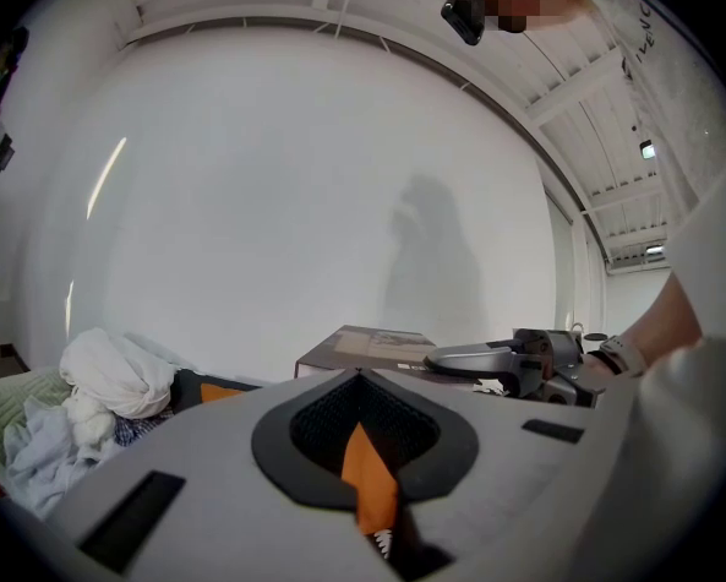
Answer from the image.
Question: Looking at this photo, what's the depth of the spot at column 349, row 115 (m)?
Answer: Roughly 0.583 m.

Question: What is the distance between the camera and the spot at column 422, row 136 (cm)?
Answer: Somewhere near 68.5 cm.

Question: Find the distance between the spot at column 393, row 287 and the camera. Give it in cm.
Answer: About 59.3 cm from the camera.

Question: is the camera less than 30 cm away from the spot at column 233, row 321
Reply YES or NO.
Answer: NO

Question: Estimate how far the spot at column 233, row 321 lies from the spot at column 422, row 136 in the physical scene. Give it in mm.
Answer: 1062 mm or so.

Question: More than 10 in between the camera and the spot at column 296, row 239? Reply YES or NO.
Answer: YES

